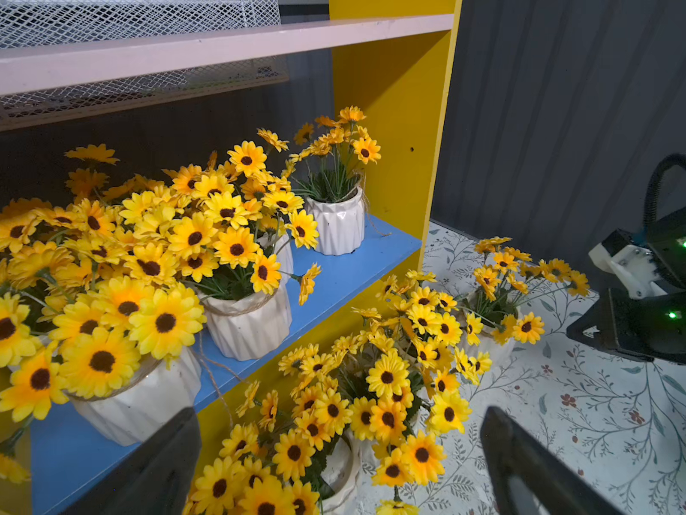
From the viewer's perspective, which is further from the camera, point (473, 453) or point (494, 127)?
point (494, 127)

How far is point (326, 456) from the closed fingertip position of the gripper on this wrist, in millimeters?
256

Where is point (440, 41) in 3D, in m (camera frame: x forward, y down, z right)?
(0.318, -0.222, 0.107)

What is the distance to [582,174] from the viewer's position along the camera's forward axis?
0.553 meters

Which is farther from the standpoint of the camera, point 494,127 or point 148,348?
point 494,127

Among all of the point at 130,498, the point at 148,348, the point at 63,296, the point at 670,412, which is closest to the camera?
the point at 130,498

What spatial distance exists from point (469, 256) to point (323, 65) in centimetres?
49.9

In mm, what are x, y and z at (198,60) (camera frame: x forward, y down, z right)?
(166, -108, -84)

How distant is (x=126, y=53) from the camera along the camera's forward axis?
5.69 inches

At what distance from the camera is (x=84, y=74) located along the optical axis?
137 millimetres

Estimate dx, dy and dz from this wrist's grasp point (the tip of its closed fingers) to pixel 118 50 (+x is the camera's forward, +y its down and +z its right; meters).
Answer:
(0.047, -0.147, -0.111)

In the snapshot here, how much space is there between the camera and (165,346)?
17.7 cm

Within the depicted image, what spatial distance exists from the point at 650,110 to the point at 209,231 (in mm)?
660

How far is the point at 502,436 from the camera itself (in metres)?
0.083

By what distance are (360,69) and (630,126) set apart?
0.457 meters

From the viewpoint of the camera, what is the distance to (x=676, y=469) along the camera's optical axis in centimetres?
34.3

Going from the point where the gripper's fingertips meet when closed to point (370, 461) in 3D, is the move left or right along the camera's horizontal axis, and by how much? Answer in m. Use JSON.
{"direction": "right", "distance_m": 0.034}

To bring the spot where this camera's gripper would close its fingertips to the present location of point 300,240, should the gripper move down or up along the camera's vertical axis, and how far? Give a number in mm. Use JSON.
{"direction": "up", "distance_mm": 64}

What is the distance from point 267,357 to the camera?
12.46 inches

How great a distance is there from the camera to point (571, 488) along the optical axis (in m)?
0.062

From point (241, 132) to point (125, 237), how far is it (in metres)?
0.354

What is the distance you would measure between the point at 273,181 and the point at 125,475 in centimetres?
24.8

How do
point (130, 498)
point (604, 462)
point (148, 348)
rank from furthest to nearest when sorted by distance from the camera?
point (604, 462) > point (148, 348) > point (130, 498)

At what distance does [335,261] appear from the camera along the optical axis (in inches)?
16.71

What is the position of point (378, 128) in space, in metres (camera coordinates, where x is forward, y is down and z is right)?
(0.434, -0.181, 0.053)

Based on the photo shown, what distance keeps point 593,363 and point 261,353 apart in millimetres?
492

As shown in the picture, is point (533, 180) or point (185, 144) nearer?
point (185, 144)
